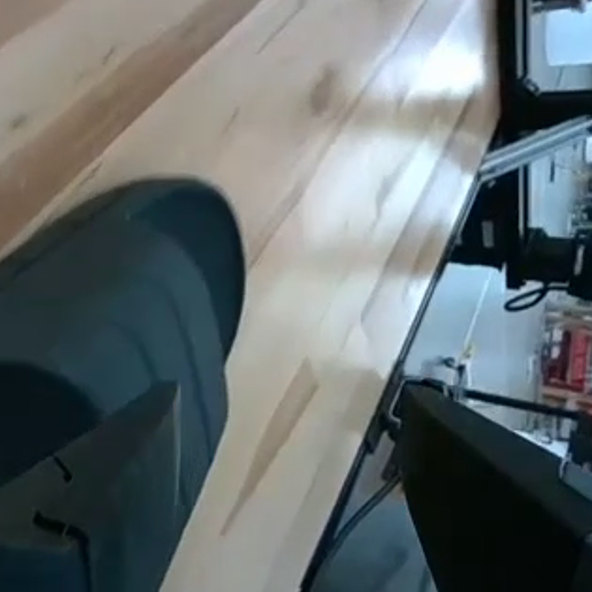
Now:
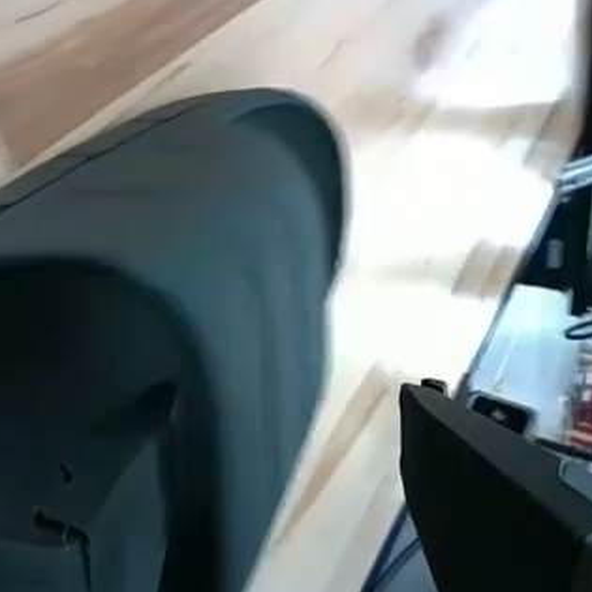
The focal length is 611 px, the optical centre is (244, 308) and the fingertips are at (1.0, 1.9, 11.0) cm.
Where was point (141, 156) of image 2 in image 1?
[65, 263]
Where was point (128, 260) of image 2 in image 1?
[54, 362]
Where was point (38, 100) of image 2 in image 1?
out of view
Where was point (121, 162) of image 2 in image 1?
[48, 270]
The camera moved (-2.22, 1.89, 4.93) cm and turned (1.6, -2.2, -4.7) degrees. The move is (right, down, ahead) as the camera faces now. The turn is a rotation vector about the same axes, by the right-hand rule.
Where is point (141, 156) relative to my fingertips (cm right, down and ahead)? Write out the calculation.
In image 1: (65, 263)
Lens distortion: small
With the camera's turn undone = (65, 263) rotated by (-1.6, 2.2, 4.7) degrees = (94, 267)
Parallax in y = 267 − 156 = 111 px
Pixels from centre = 267 − 308 = -41 px
Depth = (focal length × move down − pixels from centre × move ahead) ÷ parallax = (611 × 1.89 − (-41) × 4.93) ÷ 111 = (1154.79 − (-202.13)) ÷ 111 = 1356.92 ÷ 111 = 12.2 cm
Right of the camera = (x − centre x) × depth ÷ focal length = (141 − 244) × 12.2 ÷ 611 = -2.1 cm
Down from the camera = (y − centre y) × depth ÷ focal length = (156 − 308) × 12.2 ÷ 611 = -3.0 cm
From the fingertips = (right, down, depth) − fingertips = (-2.1, -3.0, 12.2) − (1.0, 1.9, 11.0) = (-3.1, -4.9, 1.2) cm
If I closed now, would that point be between the fingertips? no
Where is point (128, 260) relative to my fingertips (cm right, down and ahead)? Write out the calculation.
In image 1: (54, 362)
Lens distortion: small
With the camera's turn undone = (54, 362) rotated by (-1.6, 2.2, 4.7) degrees = (75, 364)
Parallax in y = 364 − 260 = 104 px
Pixels from centre = 364 − 308 = 56 px
Depth = (focal length × move down − pixels from centre × move ahead) ÷ parallax = (611 × 1.89 − 56 × 4.93) ÷ 104 = (1154.79 − 276.08) ÷ 104 = 878.71 ÷ 104 = 8.4 cm
Right of the camera = (x − centre x) × depth ÷ focal length = (128 − 244) × 8.4 ÷ 611 = -1.6 cm
Down from the camera = (y − centre y) × depth ÷ focal length = (260 − 308) × 8.4 ÷ 611 = -0.7 cm
From the fingertips = (right, down, depth) − fingertips = (-1.6, -0.7, 8.4) − (1.0, 1.9, 11.0) = (-2.6, -2.6, -2.6) cm
If I closed now, would that point be between the fingertips? no
